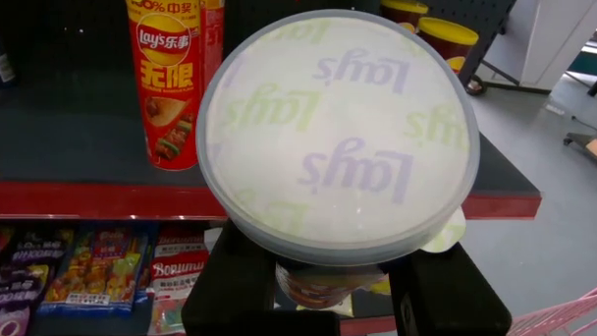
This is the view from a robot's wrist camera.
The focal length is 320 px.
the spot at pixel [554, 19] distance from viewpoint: 334.1 cm.
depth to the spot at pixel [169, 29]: 29.8 cm.
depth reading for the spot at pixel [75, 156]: 39.3 cm.
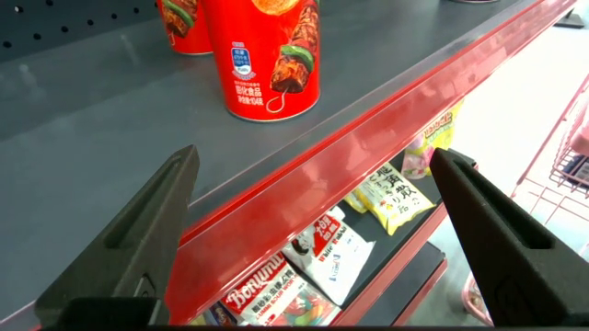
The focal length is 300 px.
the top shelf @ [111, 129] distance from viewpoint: 20.1 cm.
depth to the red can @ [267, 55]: 16.4 cm.
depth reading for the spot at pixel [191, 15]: 25.0 cm.
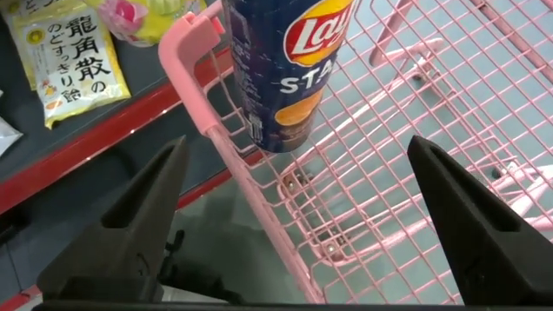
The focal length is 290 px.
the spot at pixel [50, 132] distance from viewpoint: 43.0 cm.
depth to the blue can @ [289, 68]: 14.9 cm.
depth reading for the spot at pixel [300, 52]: 13.7 cm.
